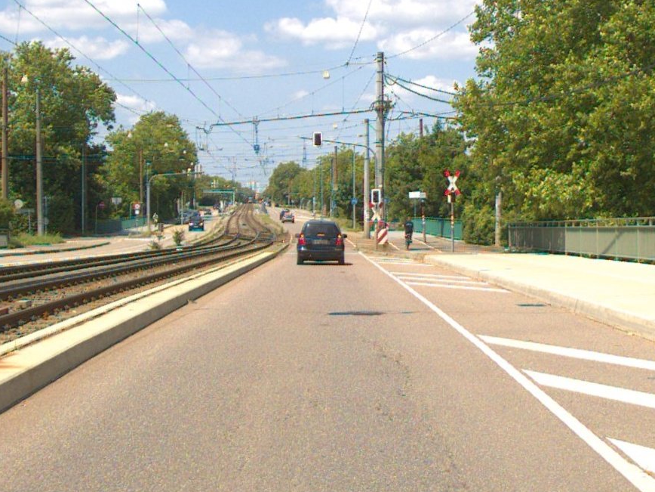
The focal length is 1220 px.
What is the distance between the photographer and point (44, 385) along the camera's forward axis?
1070 centimetres

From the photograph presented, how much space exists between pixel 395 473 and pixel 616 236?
30393 mm

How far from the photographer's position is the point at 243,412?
9335mm

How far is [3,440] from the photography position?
26.6ft

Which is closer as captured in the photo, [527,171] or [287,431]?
[287,431]

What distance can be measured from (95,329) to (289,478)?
7.12m

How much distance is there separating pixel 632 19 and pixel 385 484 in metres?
45.3

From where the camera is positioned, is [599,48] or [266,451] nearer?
[266,451]

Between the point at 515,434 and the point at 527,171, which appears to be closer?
the point at 515,434

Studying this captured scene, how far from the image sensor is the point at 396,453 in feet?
25.5

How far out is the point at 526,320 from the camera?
702 inches

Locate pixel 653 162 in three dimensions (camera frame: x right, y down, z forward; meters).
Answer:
(11.79, -2.87, 43.72)

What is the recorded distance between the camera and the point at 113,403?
32.1ft

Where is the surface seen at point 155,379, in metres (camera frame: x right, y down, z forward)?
(-1.56, 1.15, 11.23)

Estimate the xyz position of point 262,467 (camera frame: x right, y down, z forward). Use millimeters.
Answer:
(-382, 1259, 7359)

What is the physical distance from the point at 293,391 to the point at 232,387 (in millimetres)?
745

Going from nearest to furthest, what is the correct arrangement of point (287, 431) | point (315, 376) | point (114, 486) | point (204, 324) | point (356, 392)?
point (114, 486), point (287, 431), point (356, 392), point (315, 376), point (204, 324)

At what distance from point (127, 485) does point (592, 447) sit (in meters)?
3.04

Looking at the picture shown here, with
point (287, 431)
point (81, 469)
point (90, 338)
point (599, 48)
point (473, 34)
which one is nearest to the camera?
point (81, 469)

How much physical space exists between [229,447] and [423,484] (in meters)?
1.53

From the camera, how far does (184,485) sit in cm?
676

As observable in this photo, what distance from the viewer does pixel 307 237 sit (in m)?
44.0

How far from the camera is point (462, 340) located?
14.9 m
